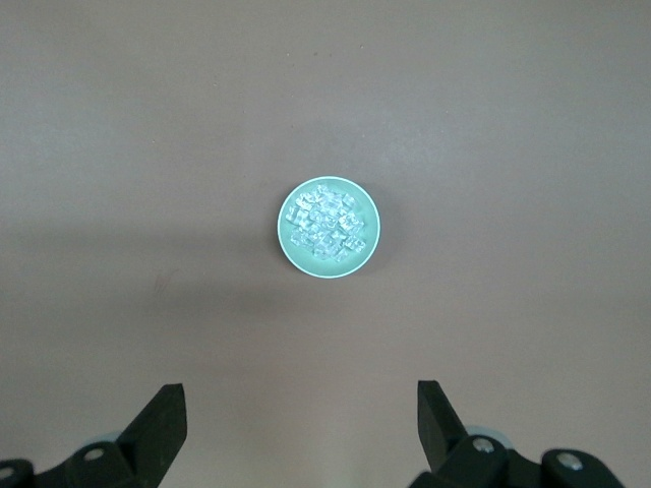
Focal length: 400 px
Estimate the distance between the camera and pixel <520, 297>. 589 millimeters
Are the camera and pixel <90, 468> less than 200 millimeters apart? Yes
Give me the depth of pixel <259, 94>. 540 millimeters
depth of pixel <368, 357> 602 millimeters
Guess how far pixel <35, 100> is from the lens. 538 millimeters
is the camera less than 230 millimeters away from pixel <128, 72> No
Say the depth of pixel <109, 161>. 552 millimeters
